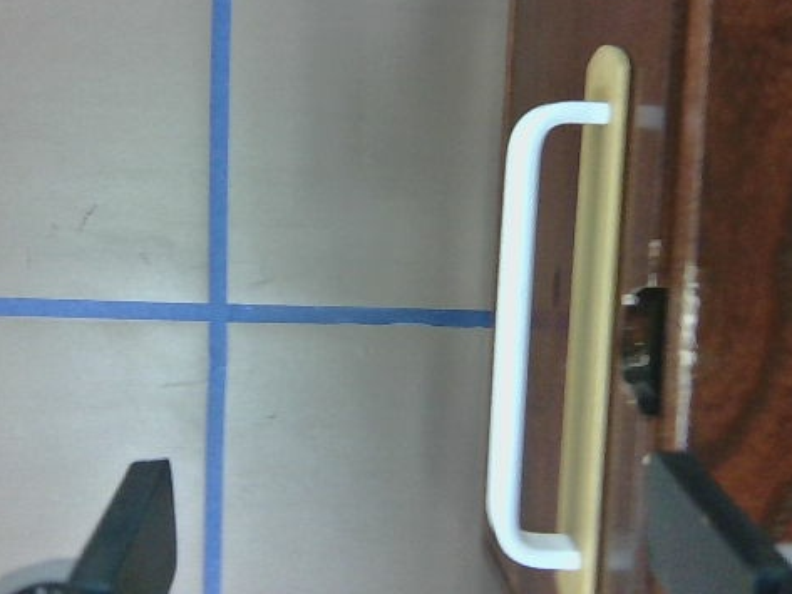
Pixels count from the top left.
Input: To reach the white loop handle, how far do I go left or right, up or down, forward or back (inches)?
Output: 2.5 inches right, 3.7 inches down, 5.0 inches forward
